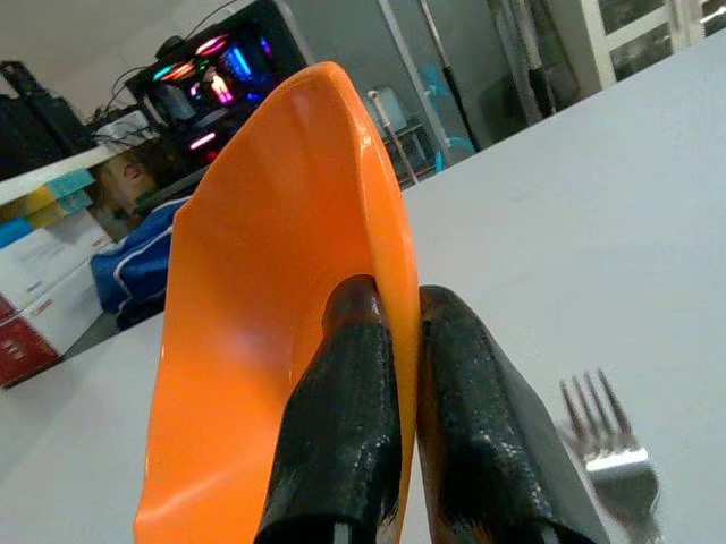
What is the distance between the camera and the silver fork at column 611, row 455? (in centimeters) 20.3
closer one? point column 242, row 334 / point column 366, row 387 point column 366, row 387
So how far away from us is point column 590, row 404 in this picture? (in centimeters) 22.8
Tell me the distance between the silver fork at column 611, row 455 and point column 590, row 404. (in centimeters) 2.9
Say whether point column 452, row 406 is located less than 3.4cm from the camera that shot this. No
